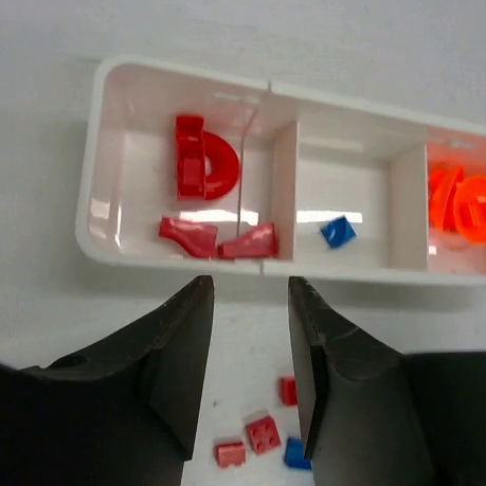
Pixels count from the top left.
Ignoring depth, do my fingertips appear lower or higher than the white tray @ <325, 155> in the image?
Lower
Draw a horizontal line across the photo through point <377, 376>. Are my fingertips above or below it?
Above
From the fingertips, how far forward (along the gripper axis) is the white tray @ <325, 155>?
13.5 cm
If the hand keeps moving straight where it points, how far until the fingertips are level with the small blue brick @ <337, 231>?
9.0 cm
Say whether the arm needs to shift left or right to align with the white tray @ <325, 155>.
Right
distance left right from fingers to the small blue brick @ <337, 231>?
4.8 cm right
